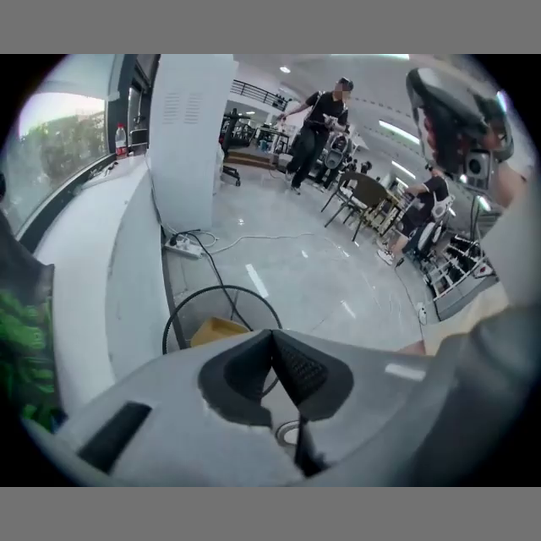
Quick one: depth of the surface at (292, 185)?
201.8 centimeters

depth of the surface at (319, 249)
101.7 centimeters

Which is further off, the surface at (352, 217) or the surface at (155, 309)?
the surface at (352, 217)

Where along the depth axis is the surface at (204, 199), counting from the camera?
58.6 centimeters

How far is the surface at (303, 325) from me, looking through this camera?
57.5 centimeters

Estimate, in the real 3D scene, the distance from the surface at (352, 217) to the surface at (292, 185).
124.8 centimeters

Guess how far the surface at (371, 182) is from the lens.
87.4 centimeters

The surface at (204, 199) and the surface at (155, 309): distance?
57.3 centimeters

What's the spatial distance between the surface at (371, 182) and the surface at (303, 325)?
138.2 centimeters

